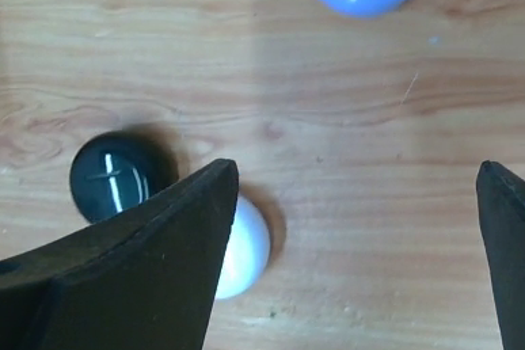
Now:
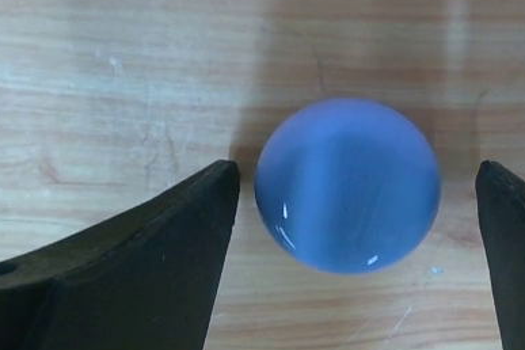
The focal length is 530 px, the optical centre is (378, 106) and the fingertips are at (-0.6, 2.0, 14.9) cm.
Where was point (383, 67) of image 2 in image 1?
out of view
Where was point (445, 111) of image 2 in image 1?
out of view
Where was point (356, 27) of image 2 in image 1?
out of view
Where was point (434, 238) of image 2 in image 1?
[429, 11]
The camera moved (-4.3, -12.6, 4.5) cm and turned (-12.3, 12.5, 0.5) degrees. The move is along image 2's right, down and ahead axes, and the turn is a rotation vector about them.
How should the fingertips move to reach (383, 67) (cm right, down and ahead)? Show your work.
Match in image 1: out of view, so can't triangulate
Depth by eye ≈ 14.3 cm
Right of the camera = (x − centre x) × depth / focal length = (383 − 378) × 14.3 / 530 = 0.1 cm
Down from the camera = (y − centre y) × depth / focal length = (67 − 106) × 14.3 / 530 = -1.1 cm
From the fingertips = (right, down, depth) − fingertips = (0.1, -1.1, 14.3) − (-0.6, 2.0, 14.9) = (0.7, -3.1, -0.6) cm
Between the fingers? no
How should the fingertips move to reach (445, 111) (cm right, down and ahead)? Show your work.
Match in image 1: out of view, so can't triangulate
Depth by eye ≈ 14.8 cm
Right of the camera = (x − centre x) × depth / focal length = (445 − 378) × 14.8 / 530 = 1.9 cm
Down from the camera = (y − centre y) × depth / focal length = (111 − 106) × 14.8 / 530 = 0.1 cm
From the fingertips = (right, down, depth) − fingertips = (1.9, 0.1, 14.8) − (-0.6, 2.0, 14.9) = (2.5, -1.9, -0.1) cm
Between the fingers? maybe
